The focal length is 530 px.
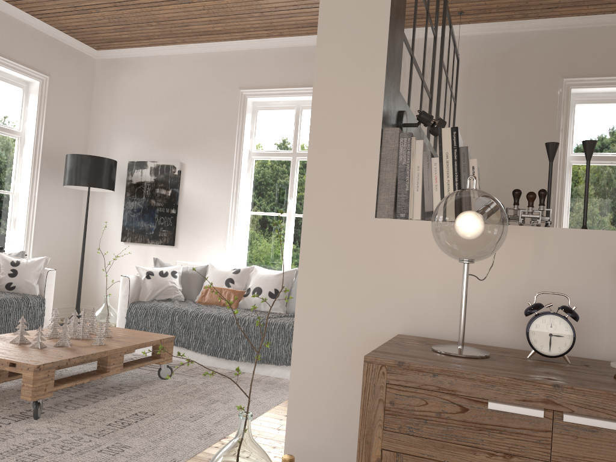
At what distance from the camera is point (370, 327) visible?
157 centimetres

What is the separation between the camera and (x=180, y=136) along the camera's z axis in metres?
5.80

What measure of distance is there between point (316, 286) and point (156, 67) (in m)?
5.08

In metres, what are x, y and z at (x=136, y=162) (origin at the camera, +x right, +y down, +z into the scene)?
(-1.91, -0.76, 5.93)

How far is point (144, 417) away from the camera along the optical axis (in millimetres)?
2883

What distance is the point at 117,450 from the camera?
2.41 metres

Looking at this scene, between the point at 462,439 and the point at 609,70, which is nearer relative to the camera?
the point at 462,439

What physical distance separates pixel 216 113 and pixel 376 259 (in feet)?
14.6

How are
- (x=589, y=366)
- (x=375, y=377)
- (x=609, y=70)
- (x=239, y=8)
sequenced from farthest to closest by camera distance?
(x=239, y=8), (x=609, y=70), (x=589, y=366), (x=375, y=377)

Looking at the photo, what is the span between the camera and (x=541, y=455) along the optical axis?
102cm

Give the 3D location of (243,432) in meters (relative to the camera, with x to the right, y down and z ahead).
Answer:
(-0.22, 0.70, 1.86)

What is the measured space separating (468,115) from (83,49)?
14.1ft

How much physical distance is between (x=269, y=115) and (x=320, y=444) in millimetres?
4514

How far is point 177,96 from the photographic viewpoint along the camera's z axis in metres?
5.85

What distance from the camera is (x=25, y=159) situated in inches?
220

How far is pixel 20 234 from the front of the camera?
218 inches

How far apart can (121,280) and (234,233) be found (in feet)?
4.42

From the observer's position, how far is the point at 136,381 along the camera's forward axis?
11.8ft

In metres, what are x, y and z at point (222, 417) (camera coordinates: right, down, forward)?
(-0.48, 1.04, 2.98)

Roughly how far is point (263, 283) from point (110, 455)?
231 cm

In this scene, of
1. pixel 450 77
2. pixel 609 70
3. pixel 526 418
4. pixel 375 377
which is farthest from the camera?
pixel 609 70

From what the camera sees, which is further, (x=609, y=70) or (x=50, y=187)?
(x=50, y=187)

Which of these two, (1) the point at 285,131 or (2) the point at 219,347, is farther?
(1) the point at 285,131
